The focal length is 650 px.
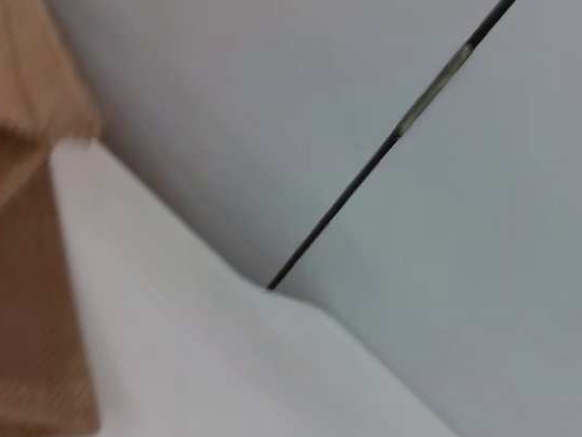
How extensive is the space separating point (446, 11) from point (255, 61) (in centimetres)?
9.8

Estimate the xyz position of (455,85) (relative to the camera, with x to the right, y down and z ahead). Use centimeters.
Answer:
(6.5, -5.3, 25.6)

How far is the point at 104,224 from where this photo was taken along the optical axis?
1.053 feet

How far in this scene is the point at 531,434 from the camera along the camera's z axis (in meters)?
0.31

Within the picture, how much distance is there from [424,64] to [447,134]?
0.099ft

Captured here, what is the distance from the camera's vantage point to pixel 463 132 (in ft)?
0.86

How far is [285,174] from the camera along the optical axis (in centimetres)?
32.9

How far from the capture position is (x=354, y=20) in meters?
0.27

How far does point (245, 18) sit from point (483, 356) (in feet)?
0.63

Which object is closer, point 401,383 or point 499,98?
point 499,98

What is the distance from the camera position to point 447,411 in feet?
1.11

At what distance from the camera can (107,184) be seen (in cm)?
33.8

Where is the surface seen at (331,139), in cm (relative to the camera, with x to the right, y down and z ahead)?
(1.9, -3.7, 30.2)

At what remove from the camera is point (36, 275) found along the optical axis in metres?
0.29

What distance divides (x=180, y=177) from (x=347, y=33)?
0.14m

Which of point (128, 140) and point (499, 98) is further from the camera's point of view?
point (128, 140)

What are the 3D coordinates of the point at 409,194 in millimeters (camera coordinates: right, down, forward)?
(54, -11, 292)

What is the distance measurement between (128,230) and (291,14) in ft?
0.43

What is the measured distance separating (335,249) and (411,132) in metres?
0.08

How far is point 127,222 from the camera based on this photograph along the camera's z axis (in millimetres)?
328

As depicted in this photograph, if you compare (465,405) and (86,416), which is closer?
(86,416)
